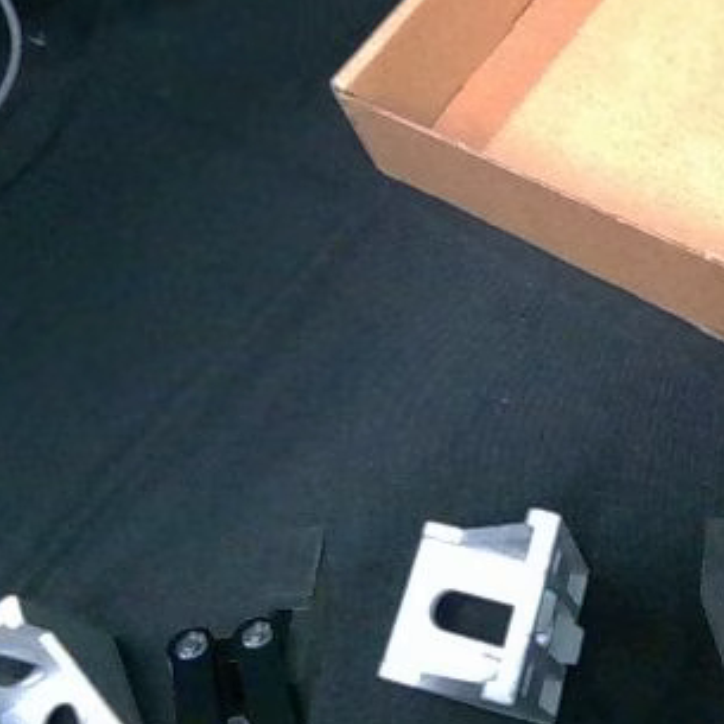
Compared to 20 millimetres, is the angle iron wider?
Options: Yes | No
Yes
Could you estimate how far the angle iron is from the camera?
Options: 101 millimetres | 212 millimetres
212 millimetres
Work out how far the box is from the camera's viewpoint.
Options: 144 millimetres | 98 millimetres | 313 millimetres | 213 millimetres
213 millimetres
